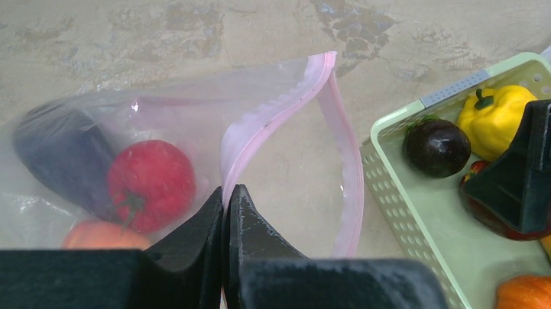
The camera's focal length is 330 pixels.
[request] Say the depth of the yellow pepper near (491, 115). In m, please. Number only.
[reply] 0.335
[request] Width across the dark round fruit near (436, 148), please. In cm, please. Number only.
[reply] 6.3
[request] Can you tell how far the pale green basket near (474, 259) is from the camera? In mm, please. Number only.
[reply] 353
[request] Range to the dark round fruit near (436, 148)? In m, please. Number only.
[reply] 0.328
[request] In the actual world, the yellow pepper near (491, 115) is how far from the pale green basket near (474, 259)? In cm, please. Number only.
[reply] 15.6
